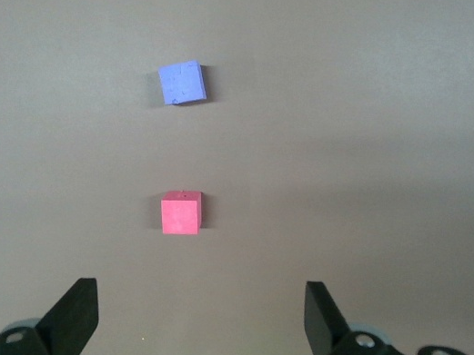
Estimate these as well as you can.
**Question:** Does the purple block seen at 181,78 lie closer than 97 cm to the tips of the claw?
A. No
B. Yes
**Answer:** B. Yes

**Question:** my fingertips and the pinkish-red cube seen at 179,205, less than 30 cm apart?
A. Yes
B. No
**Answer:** B. No

